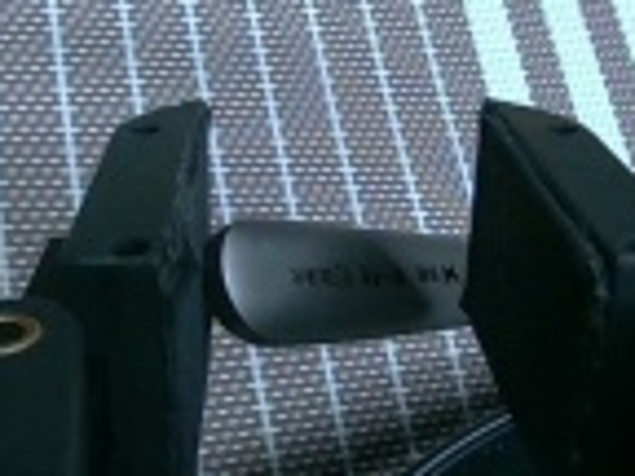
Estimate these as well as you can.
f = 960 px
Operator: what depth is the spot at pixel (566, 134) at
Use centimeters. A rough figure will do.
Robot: about 10 cm
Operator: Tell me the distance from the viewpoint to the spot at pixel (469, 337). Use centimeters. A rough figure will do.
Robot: about 18 cm
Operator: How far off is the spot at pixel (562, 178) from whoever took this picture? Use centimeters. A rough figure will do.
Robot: about 9 cm
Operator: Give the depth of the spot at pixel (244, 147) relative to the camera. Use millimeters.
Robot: about 172 mm
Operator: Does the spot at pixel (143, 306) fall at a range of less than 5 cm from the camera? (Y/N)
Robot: N
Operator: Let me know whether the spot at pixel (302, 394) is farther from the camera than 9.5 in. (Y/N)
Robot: N
